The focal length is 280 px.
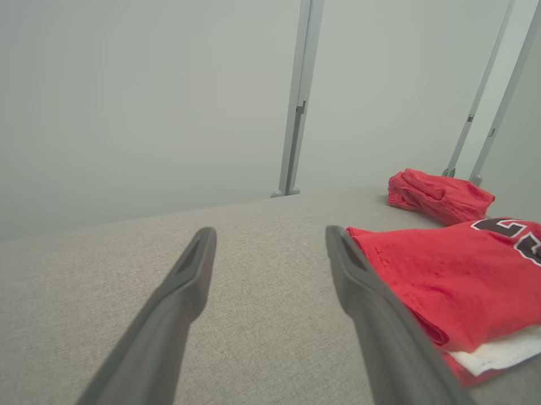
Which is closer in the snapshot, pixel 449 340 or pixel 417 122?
pixel 449 340

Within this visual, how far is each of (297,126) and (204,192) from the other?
325 mm

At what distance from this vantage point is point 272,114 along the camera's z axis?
29.58 inches

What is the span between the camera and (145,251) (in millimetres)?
304

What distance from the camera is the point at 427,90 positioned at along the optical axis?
104.8 centimetres

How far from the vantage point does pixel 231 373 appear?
184mm

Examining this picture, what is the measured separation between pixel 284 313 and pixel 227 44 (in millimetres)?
603

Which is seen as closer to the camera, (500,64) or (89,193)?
(89,193)

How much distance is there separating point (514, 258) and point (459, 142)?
133.2 centimetres

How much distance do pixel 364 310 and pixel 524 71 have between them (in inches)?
62.15

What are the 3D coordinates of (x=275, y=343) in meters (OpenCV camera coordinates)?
(0.004, 0.109, 0.207)

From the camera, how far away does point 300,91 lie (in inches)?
30.16

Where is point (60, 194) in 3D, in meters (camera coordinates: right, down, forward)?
(-0.435, -0.017, 0.572)

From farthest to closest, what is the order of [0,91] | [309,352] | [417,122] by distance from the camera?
[417,122] → [0,91] → [309,352]

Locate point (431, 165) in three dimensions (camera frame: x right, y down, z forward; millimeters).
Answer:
(758, -177, 1289)

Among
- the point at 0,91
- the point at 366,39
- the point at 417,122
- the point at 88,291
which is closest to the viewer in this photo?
the point at 88,291

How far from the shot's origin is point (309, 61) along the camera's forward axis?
0.742 meters

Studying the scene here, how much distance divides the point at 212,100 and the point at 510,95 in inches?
51.21

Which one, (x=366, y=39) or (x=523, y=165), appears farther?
(x=523, y=165)

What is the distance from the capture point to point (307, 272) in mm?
288

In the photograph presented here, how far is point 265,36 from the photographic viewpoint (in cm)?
65.8

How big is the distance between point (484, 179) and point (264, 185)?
114.5 centimetres

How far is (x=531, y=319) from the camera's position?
0.212 m
